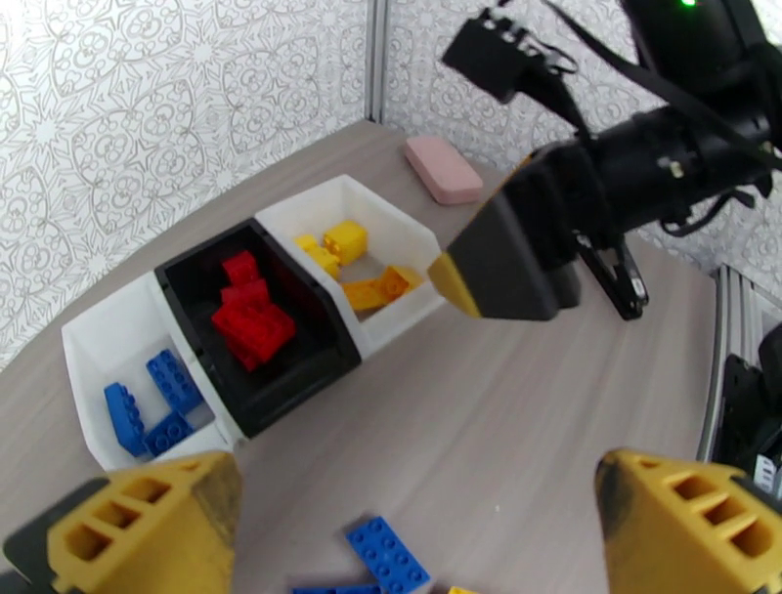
- Suppose the photo is turned upside down. Does the blue lego located at [395, 568] end up nearer the bottom than the yellow brick located at [346, 239]?
- no
- Turn the image a quarter turn anticlockwise: which of the yellow brick located at [346, 239] or the blue lego located at [395, 568] is then nearer the right-hand edge?
- the blue lego
